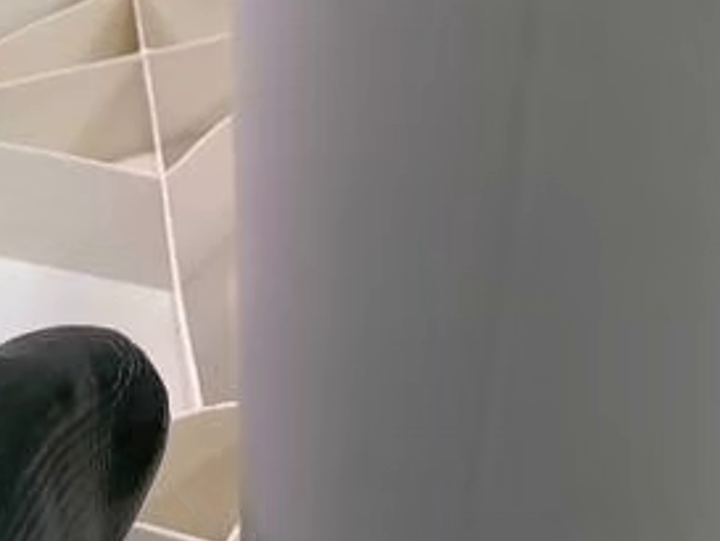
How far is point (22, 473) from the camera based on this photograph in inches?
2.75

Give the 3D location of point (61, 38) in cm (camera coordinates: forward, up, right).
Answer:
(39.3, 8.6, -11.1)

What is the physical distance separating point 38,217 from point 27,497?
0.23 m

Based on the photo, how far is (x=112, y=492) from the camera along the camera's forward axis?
0.09 m

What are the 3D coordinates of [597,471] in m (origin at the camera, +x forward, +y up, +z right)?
(0.056, -0.011, 0.013)

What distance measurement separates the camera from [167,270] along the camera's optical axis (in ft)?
0.90

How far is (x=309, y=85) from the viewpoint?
0.05 metres

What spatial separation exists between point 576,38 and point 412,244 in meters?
0.01

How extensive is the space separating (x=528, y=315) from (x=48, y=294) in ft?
0.80

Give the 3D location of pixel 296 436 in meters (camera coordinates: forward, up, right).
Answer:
(0.061, -0.010, -0.004)

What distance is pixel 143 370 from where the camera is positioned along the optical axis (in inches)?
3.82

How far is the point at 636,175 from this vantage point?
0.05m

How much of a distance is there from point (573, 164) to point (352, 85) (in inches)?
0.44

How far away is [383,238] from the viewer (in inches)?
2.07

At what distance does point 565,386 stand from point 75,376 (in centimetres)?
4.3

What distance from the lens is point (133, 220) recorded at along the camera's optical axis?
27.7 cm

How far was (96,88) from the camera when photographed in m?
0.34
